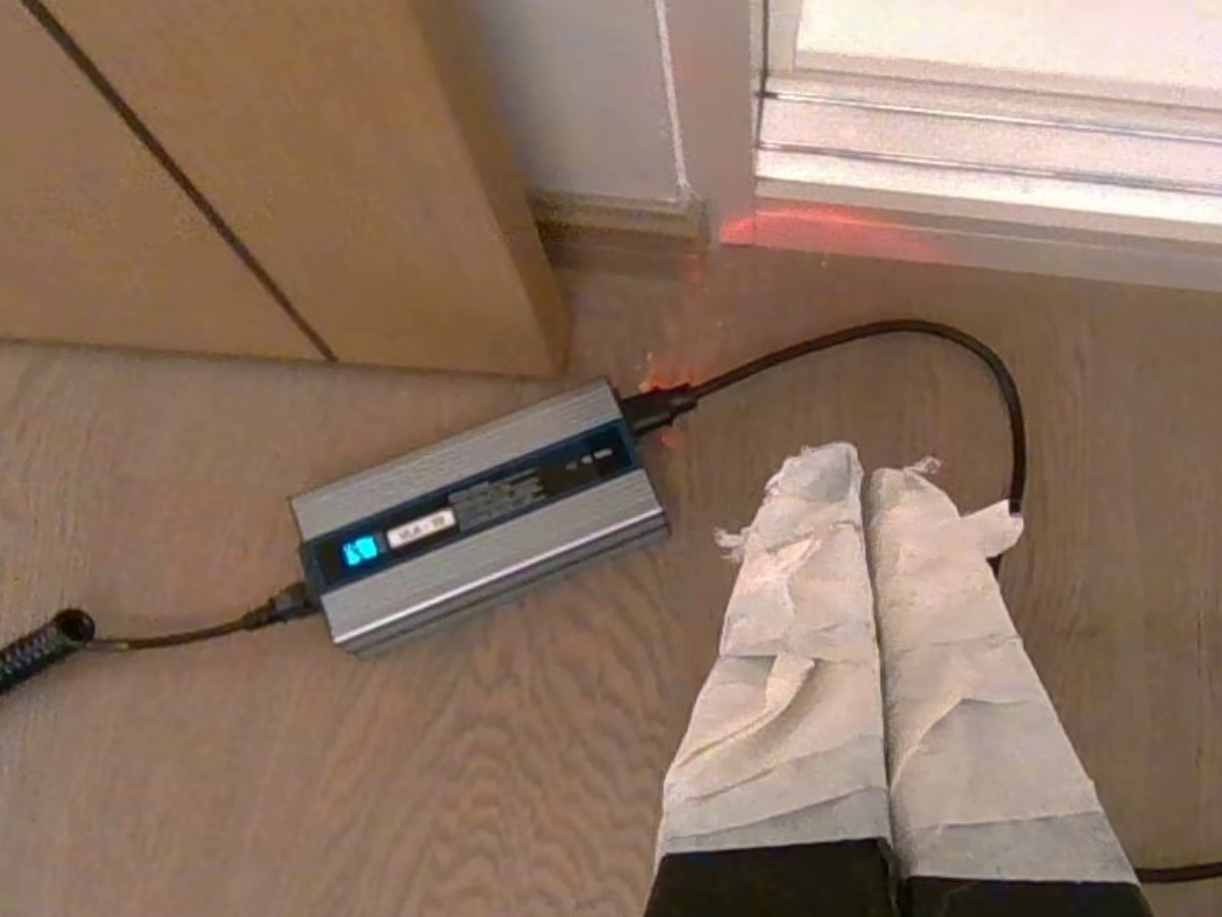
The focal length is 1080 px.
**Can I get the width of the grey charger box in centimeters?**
11.4 centimeters

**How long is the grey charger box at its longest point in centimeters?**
22.5 centimeters

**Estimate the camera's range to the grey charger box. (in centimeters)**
71.0 centimeters

